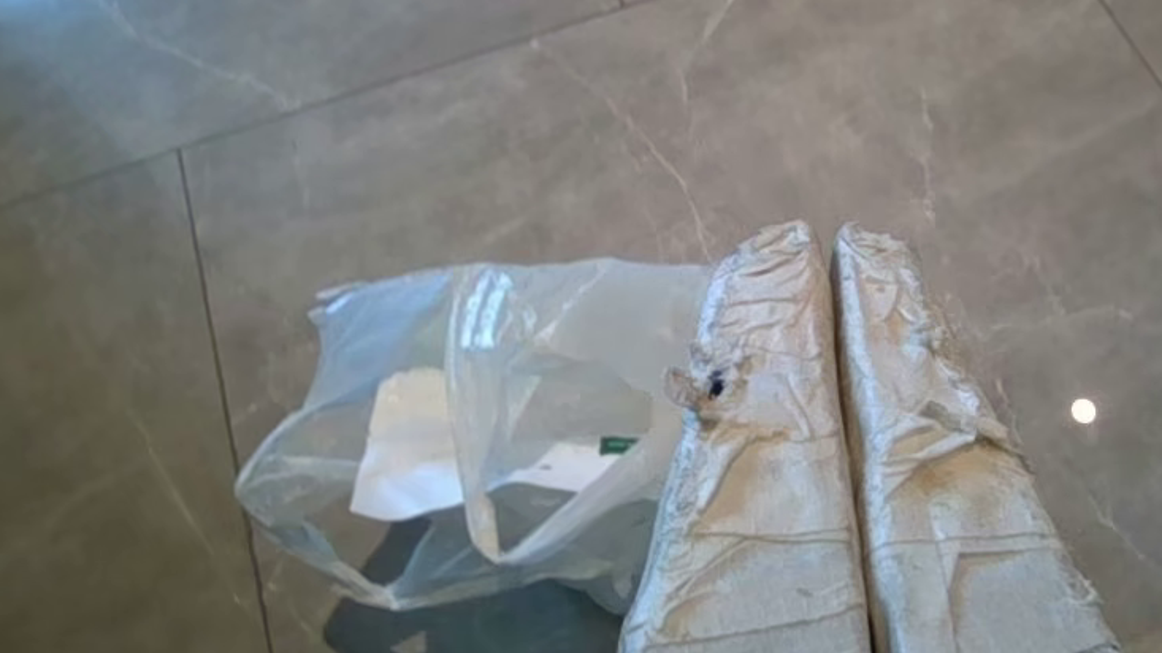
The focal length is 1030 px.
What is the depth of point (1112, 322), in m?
0.807
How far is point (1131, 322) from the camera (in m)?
0.807
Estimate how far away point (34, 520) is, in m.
0.757
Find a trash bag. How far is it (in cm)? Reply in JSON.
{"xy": [482, 427], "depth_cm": 52.1}
